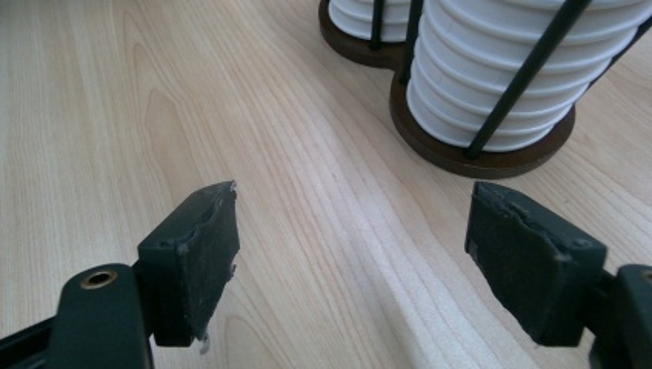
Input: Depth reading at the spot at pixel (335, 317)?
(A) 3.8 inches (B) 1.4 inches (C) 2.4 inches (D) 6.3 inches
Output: (D)
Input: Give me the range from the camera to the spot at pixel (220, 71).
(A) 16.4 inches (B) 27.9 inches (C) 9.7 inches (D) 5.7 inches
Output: (C)
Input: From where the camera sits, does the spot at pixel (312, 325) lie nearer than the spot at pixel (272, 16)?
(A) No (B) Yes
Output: (B)
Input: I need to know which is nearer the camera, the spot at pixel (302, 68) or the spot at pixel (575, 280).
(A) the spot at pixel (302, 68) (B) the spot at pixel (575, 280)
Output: (B)
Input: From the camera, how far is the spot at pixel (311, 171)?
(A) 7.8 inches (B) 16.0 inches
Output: (A)
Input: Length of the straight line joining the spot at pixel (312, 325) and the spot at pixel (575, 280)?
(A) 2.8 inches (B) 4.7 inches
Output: (B)
